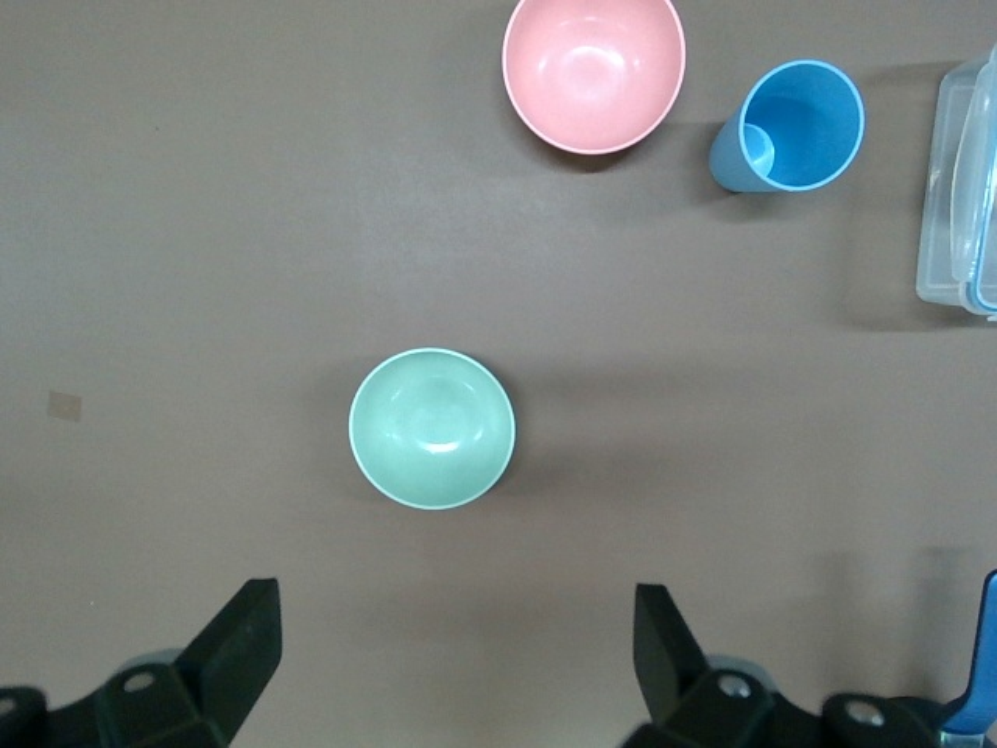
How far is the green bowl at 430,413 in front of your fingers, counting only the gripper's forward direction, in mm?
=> 376 millimetres.
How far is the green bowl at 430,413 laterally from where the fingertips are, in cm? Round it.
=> Approximately 5 centimetres to the left.
